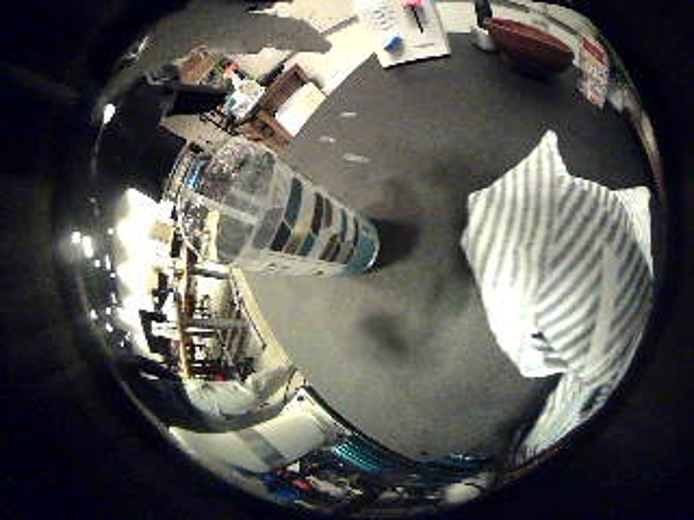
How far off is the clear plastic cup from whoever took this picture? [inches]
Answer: 2.0 inches.
